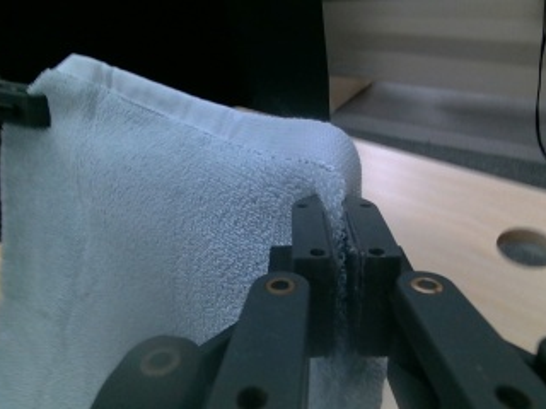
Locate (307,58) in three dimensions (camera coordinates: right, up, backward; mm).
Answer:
(125, 515, -1301)

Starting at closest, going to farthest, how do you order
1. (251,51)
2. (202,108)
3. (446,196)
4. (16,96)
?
(202,108) < (16,96) < (446,196) < (251,51)

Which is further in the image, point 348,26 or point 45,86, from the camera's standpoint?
point 348,26

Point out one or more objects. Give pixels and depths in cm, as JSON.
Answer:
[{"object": "towel", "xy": [157, 230], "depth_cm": 19.4}]

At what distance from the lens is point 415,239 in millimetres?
355

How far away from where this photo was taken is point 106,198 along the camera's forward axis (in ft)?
0.74

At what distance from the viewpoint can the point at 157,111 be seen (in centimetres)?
21.7

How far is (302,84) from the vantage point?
4.374 feet

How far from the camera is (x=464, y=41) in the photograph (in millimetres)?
1231

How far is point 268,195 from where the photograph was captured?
5.80 inches

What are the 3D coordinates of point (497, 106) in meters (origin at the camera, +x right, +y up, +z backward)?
(0.992, 0.434, -1.566)

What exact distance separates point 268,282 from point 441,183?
15.35 inches

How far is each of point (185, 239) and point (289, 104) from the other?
1220 millimetres

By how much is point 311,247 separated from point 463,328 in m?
0.04

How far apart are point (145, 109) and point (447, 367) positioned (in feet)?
0.70

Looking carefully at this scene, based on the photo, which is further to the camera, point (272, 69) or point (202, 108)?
point (272, 69)

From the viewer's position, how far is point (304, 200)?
0.12 m

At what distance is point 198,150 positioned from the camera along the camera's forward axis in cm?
18.7
